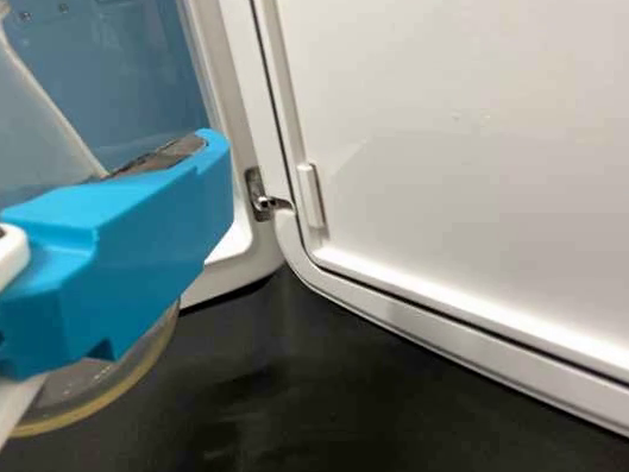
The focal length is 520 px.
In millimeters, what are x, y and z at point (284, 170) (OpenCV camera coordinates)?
(-16, -35, 274)

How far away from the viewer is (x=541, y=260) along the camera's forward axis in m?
0.186

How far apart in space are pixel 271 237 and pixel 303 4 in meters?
0.146

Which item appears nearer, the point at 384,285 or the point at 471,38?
the point at 471,38

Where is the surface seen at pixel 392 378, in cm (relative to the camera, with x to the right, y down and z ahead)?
(3.5, 6.4, 23.5)

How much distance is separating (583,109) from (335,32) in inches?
4.05

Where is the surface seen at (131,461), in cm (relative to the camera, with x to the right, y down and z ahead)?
(-7.8, 9.7, 22.5)

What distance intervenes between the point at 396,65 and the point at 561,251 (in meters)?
0.090

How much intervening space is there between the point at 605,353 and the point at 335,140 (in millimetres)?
137

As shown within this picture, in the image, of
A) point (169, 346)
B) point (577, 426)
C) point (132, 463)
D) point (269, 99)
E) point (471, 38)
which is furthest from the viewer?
point (169, 346)

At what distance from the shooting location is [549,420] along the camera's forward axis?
20.2 cm

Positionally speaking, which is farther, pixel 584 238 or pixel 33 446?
pixel 33 446

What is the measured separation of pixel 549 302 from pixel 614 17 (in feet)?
0.320

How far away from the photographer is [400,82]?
0.653ft

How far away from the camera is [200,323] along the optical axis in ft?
1.000

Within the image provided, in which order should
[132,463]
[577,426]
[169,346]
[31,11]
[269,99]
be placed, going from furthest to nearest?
[31,11]
[169,346]
[269,99]
[132,463]
[577,426]

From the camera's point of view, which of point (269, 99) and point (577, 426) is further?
point (269, 99)

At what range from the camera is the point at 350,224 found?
0.852 ft

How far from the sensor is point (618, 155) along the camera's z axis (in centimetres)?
15.2

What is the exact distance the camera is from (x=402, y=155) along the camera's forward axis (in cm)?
21.4

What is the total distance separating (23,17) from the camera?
414 mm

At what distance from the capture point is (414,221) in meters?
0.225

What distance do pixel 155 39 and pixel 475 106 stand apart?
0.348m
